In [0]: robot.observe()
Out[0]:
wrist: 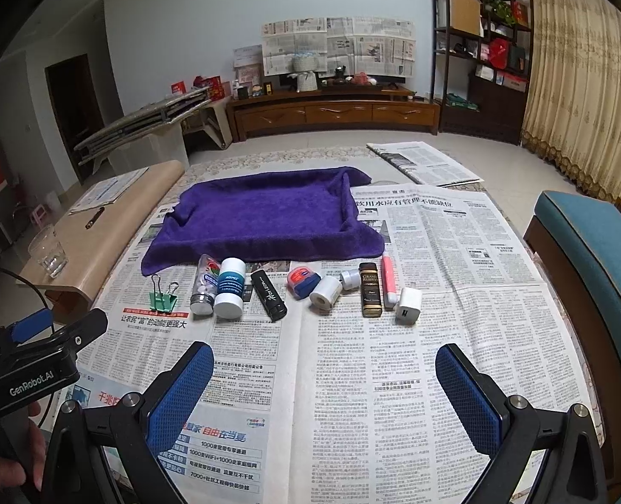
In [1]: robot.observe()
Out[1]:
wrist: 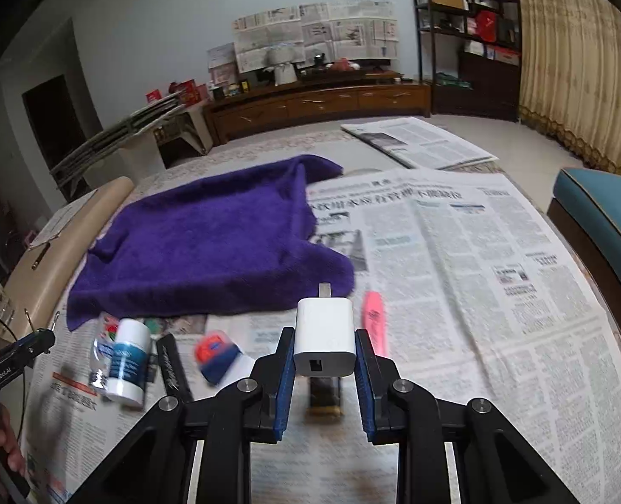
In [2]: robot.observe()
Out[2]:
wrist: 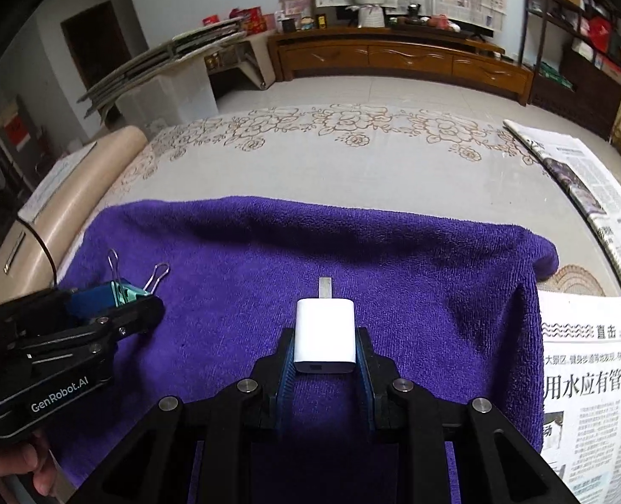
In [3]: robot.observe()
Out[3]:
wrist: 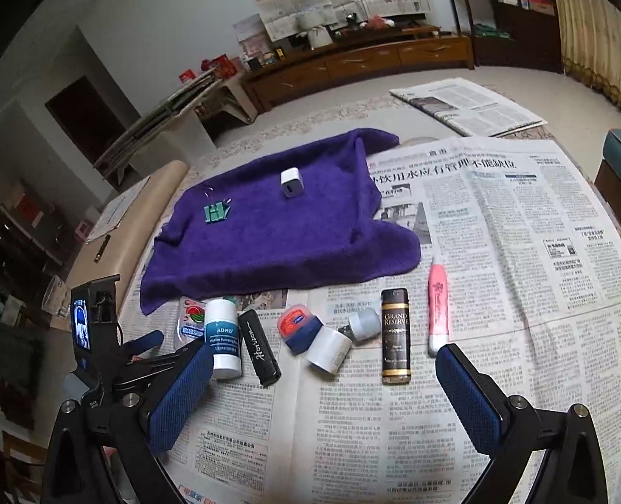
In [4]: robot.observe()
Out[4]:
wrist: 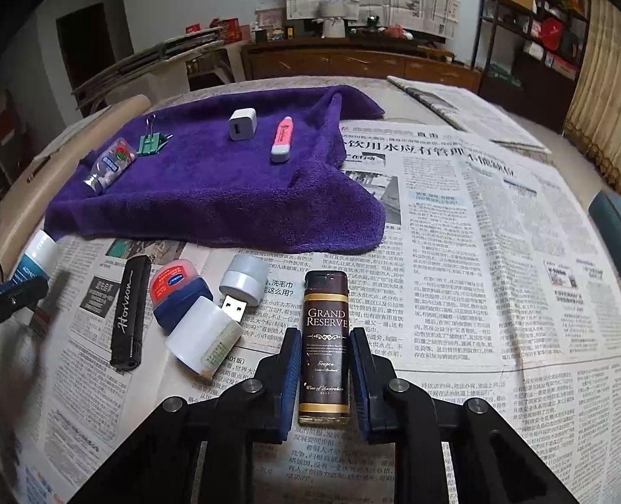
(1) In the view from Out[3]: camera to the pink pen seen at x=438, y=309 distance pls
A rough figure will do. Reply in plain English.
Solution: Along the camera's viewing axis, the pink pen seen at x=438, y=309 is 18 cm out.
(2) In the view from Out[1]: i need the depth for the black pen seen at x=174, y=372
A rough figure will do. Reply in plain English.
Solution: Looking through the camera, the black pen seen at x=174, y=372 is about 17 cm away.
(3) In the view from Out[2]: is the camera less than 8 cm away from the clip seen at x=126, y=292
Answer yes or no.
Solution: no
